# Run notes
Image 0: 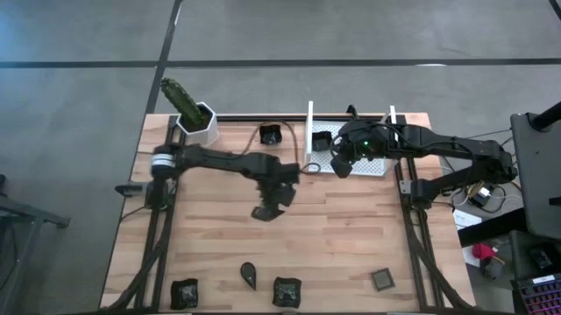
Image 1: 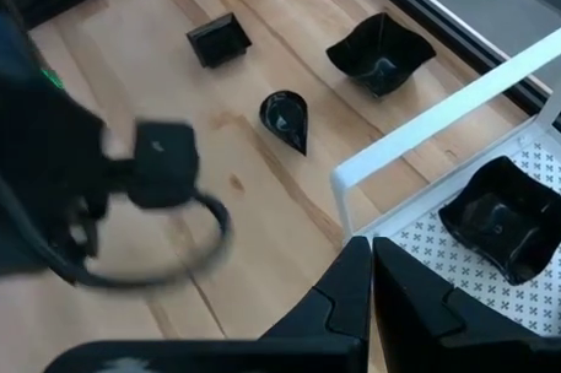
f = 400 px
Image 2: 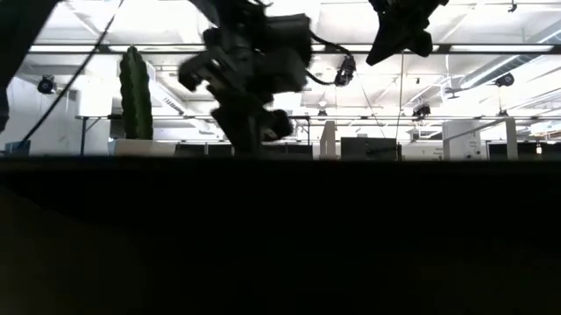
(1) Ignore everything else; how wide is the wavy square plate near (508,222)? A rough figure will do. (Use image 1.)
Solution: 86 mm
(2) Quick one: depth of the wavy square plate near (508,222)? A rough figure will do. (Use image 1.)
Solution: 354 mm
